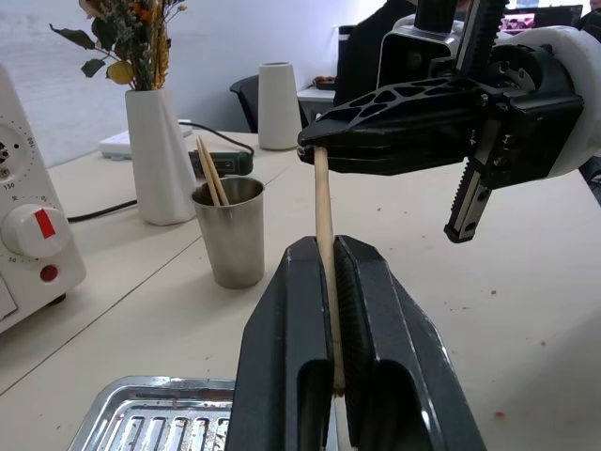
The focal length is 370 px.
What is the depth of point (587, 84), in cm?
13.7
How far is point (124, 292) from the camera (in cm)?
34.1
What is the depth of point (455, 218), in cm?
18.2
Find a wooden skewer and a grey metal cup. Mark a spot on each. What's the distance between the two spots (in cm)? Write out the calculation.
Wooden skewer: at (322, 178), depth: about 12.8 cm
Grey metal cup: at (232, 227), depth: about 31.4 cm
Gap in the image plane: about 6.5 cm
Depth gap = 31.4 - 12.8 = 18.6 cm
Straight-line distance = sqrt(gap in the image plane^2 + depth gap^2) = sqrt(6.5^2 + 18.6^2) = 19.7 cm
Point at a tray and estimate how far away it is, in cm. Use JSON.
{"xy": [141, 413], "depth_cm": 21.9}
